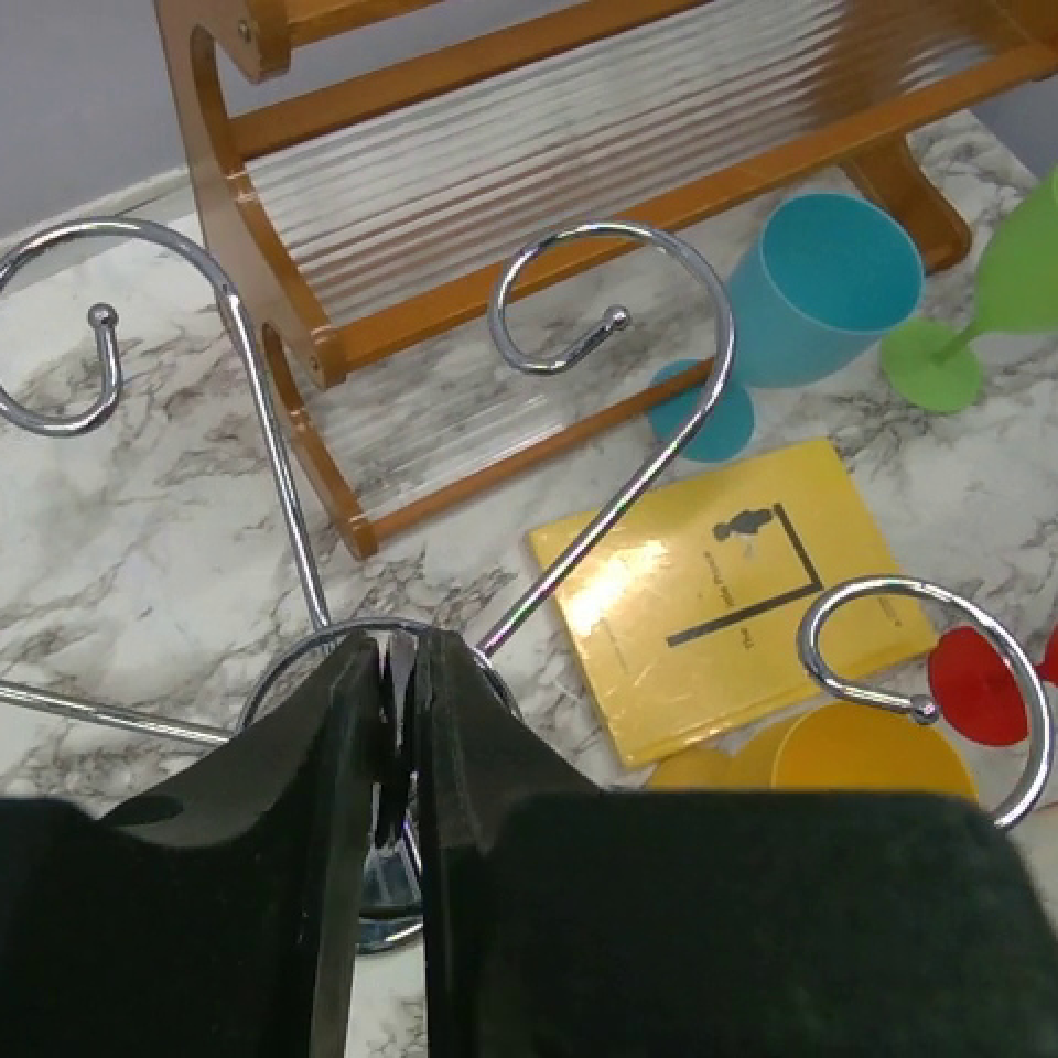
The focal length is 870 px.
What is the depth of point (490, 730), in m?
0.10
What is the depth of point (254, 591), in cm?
49.9
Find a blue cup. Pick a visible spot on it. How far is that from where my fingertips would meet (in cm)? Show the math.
Where the fingertips would meet: at (398, 648), depth ≈ 14.9 cm
Blue cup: at (832, 276), depth ≈ 46.2 cm
Forward = object depth − fingertip depth = 46.2 − 14.9 = 31.3 cm
Right of the fingertips ≈ 21.8 cm
Down from the fingertips ≈ -16.0 cm
Distance = √(forward² + right² + down²) = √(31.3² + 21.8² + (-16.0)²) = 41.4 cm
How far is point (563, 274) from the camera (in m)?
0.41
